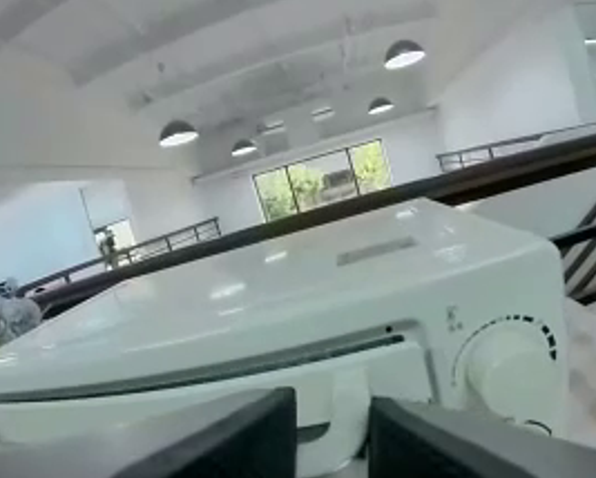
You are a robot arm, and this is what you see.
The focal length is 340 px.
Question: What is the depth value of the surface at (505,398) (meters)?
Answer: 0.123 meters.

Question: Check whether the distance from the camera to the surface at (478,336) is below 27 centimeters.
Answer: Yes.

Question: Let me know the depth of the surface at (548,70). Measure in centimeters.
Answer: 275.1 centimeters.

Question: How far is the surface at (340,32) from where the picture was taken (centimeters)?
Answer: 456.8 centimeters.

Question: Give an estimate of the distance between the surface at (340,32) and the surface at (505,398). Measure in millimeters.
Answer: 5494 millimeters.

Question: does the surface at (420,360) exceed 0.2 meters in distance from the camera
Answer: No.

